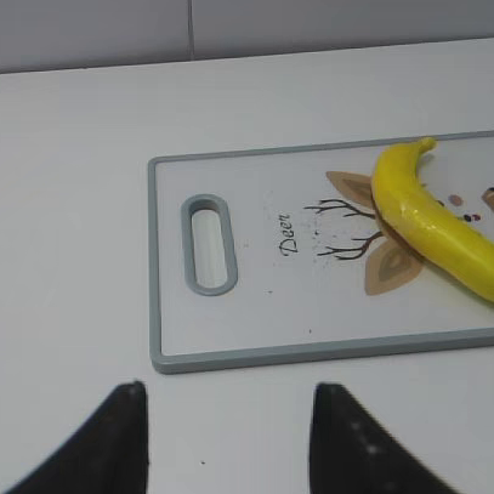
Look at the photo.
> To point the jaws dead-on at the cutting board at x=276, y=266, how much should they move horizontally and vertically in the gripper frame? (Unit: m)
right 0.040 m, down 0.087 m
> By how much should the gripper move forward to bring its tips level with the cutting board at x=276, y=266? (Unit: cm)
approx. 33.3 cm
